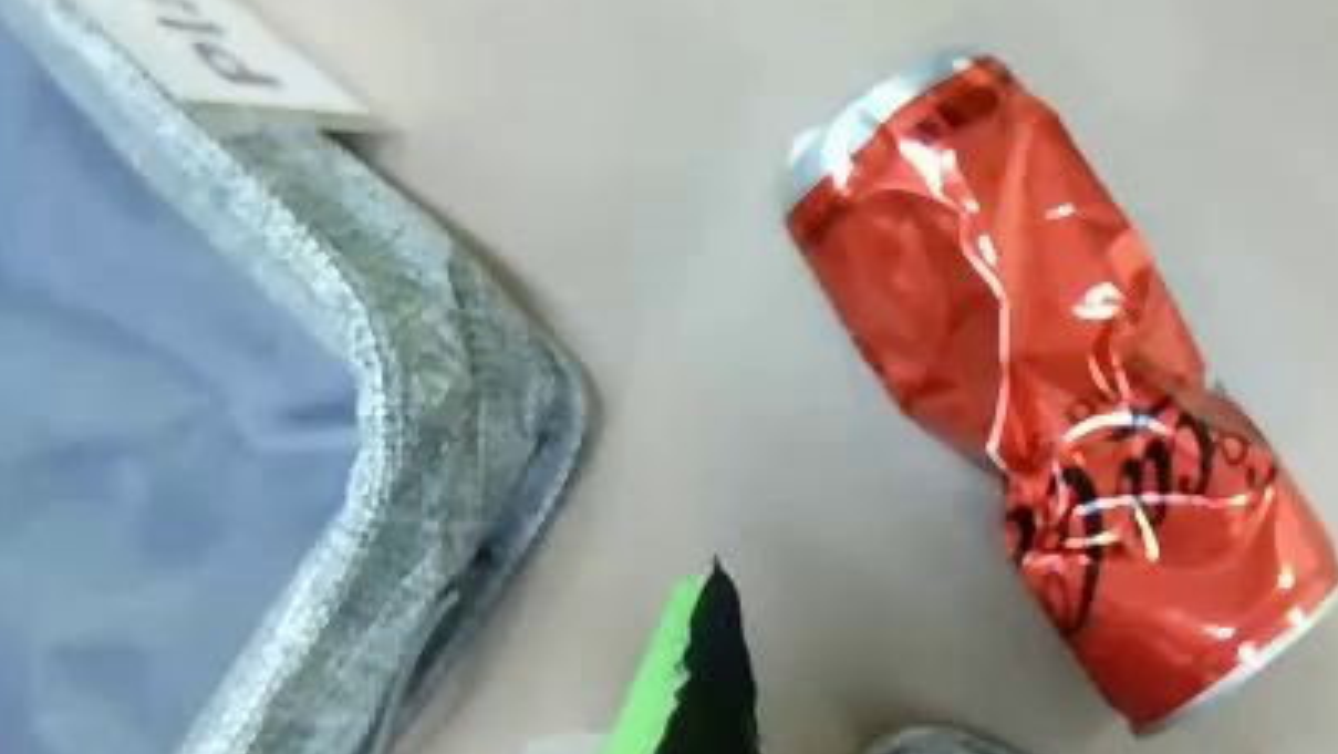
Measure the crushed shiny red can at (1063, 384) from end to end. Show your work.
Physical span ≈ 11.9 cm
Edges: (864, 98), (1258, 665)
Span in the image = √((1258 − 864)² + (665 − 98)²) = 690 px
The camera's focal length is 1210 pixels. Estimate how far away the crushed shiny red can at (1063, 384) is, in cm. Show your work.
Distance from the camera = focal length × physical span / span in the image = 1210 × 11.9 / 690 = 20.9 cm
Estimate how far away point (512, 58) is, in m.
0.257
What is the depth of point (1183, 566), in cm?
18.9
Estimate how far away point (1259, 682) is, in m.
0.230
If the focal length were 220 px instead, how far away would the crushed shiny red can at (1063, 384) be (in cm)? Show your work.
Distance from the camera = focal length × physical span / span in the image = 220 × 11.9 / 690 = 3.8 cm
